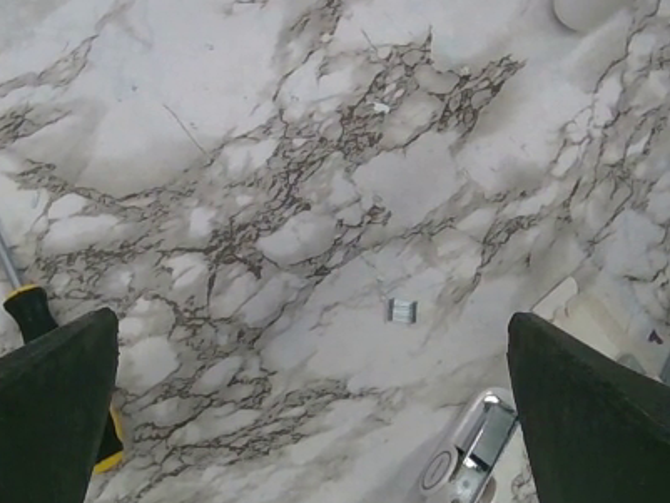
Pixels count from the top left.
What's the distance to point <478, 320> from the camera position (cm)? Approximately 34.0 cm.
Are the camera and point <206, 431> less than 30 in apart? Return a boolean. True
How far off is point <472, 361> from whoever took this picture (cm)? Approximately 33.5 cm.
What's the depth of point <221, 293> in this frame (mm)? Approximately 314 mm.
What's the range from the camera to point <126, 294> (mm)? Approximately 305 mm.
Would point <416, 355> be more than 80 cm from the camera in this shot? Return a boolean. False
